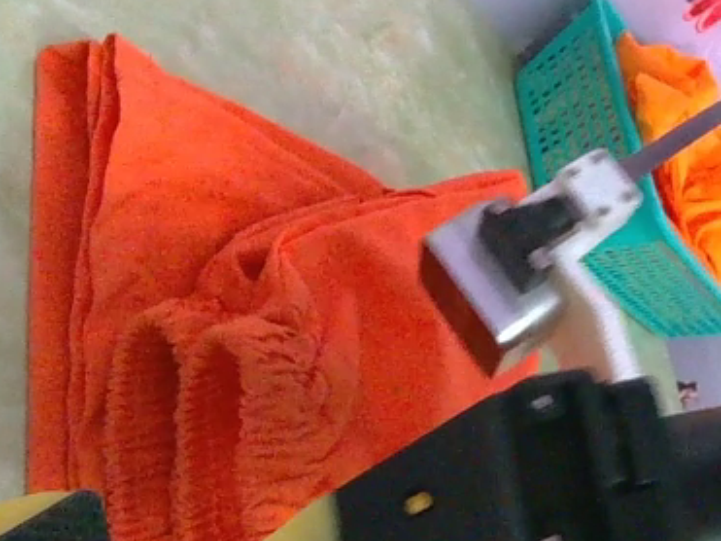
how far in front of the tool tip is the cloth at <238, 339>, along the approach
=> The cloth at <238, 339> is 115 mm ahead.
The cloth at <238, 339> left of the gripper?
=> Yes.
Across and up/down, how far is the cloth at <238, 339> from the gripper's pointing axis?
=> It's 71 mm to the left and 62 mm down in the gripper's frame.
